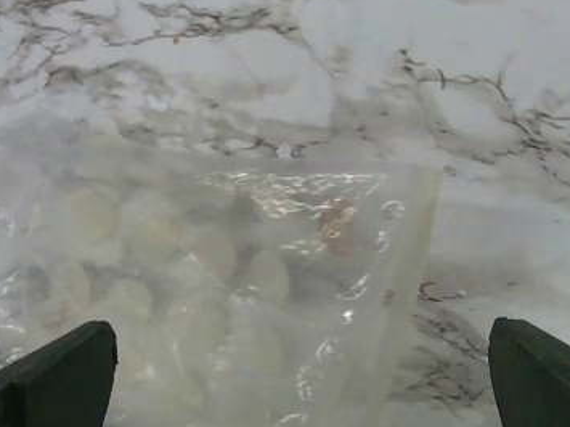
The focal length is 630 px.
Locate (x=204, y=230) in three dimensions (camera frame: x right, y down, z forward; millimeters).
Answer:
(-45, 10, 359)

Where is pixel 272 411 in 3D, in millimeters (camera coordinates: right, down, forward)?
(-7, 105, 331)

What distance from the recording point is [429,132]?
32.8 centimetres

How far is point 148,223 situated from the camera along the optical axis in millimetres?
370

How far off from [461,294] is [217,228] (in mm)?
138

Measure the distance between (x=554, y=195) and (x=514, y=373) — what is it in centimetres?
20.2

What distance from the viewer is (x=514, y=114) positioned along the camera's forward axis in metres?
0.316

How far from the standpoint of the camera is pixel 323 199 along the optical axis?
340mm

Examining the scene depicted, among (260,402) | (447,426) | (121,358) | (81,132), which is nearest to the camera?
(447,426)

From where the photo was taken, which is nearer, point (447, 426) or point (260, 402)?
point (447, 426)

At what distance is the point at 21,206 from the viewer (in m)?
0.399

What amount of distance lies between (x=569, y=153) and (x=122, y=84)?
0.256 m

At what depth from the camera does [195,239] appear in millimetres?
360

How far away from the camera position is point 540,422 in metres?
0.111

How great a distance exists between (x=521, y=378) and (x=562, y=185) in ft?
0.683

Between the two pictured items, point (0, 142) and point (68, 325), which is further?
point (0, 142)

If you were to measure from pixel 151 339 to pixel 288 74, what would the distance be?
0.547 feet

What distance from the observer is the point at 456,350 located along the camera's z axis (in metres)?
0.307

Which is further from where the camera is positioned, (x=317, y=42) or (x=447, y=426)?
(x=317, y=42)

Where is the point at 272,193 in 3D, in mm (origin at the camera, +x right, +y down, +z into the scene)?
(-7, -11, 350)

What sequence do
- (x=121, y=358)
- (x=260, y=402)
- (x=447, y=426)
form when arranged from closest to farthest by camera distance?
(x=447, y=426) → (x=260, y=402) → (x=121, y=358)

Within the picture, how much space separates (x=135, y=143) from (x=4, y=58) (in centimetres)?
11.5

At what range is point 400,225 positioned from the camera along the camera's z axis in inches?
12.79
